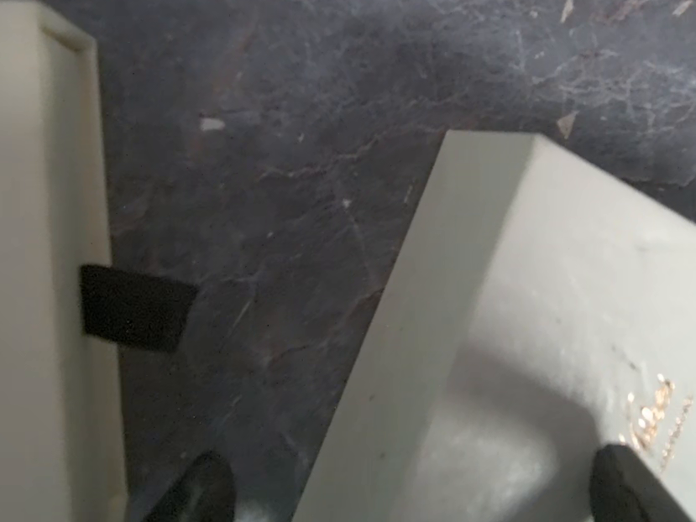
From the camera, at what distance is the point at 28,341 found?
7.2 cm

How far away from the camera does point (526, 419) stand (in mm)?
86

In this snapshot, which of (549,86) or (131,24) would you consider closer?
(131,24)

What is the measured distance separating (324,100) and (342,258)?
1.17 inches

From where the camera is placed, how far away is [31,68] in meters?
0.07

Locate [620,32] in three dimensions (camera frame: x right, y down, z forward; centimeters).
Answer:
(6.4, -5.0, 12.0)

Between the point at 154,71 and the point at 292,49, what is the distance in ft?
0.08

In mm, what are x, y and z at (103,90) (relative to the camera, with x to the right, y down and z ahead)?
(-42, -28, 100)

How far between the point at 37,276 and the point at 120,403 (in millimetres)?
47

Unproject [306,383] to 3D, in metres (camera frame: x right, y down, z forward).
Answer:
(-0.007, 0.022, 0.120)

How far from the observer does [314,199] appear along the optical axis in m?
0.11

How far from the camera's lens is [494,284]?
0.08 m

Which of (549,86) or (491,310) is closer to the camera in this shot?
(491,310)

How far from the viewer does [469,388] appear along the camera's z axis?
0.08 m

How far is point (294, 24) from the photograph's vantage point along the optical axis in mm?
104

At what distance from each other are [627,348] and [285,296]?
2.47 inches

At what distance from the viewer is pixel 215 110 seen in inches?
4.11

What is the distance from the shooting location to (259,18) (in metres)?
0.10

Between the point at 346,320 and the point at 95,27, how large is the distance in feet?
0.23

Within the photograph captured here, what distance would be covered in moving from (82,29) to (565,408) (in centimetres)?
9.8

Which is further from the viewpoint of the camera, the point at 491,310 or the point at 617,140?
the point at 617,140
